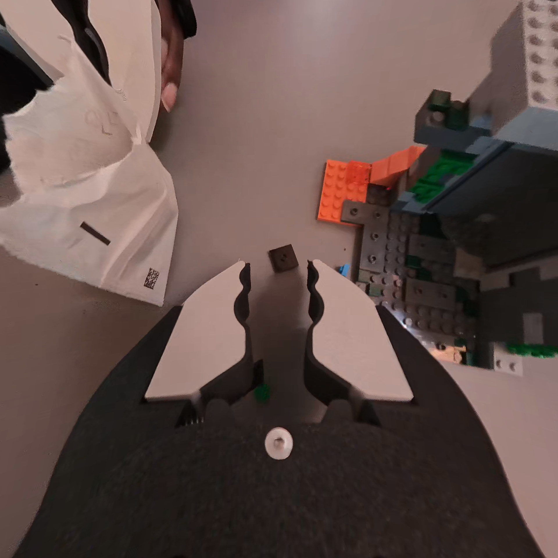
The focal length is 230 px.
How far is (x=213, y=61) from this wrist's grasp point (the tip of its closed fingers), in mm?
188

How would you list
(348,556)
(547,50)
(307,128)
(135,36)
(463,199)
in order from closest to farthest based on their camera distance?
(348,556) → (547,50) → (135,36) → (463,199) → (307,128)

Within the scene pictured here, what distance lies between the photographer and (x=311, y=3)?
211 millimetres

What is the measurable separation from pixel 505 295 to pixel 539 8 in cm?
12.4

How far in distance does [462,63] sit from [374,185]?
14.9cm

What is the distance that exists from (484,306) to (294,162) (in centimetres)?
16.2

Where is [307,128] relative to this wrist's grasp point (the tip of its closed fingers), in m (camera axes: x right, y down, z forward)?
(0.022, -0.110, 0.040)

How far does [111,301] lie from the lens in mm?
153

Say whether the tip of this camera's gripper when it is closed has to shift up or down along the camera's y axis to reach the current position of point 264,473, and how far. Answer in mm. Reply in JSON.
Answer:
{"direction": "down", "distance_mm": 46}

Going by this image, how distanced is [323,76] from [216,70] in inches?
3.51

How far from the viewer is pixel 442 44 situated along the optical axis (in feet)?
0.67

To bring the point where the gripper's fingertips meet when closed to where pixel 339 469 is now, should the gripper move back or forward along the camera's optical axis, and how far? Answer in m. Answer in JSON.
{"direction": "back", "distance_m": 0.098}

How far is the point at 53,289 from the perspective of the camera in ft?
0.50

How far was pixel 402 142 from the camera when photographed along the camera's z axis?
0.602 ft

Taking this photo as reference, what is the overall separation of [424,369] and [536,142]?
0.09 meters

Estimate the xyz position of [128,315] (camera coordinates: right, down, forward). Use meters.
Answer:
(-0.098, 0.023, 0.152)

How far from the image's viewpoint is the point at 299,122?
0.18 meters

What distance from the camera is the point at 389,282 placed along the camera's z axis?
0.511 feet

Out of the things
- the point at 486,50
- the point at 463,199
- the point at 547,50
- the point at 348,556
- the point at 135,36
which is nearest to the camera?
the point at 348,556

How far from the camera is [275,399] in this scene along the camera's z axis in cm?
14.4

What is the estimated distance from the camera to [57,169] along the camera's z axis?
8.2 centimetres

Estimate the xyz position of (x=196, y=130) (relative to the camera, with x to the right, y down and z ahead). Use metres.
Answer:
(-0.064, -0.115, 0.181)

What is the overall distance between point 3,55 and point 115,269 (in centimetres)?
21.7

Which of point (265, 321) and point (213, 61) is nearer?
point (265, 321)

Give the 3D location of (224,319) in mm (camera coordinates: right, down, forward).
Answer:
(-20, 15, 87)

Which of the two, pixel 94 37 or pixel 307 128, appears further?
pixel 307 128

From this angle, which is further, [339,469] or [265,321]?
[265,321]
